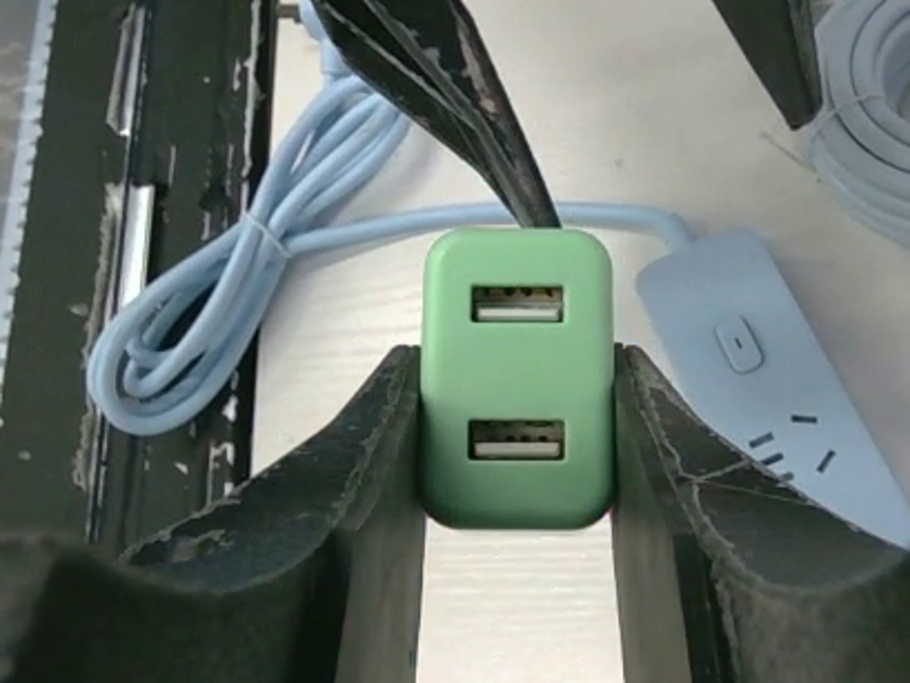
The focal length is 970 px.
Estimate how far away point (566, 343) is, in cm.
12.4
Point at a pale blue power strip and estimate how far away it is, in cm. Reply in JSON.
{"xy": [753, 372], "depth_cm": 29.5}
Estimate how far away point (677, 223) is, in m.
0.334
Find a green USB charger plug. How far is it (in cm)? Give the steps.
Pixel: (517, 283)
Edge pixels: (517, 230), (517, 528)
Size in the image = 528 - 230 = 298 px
Actual size ≈ 3.8 cm
Distance from the camera = focal length × actual size / size in the image = 970 × 3.8 / 298 = 12.4 cm
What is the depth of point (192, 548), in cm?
7.4
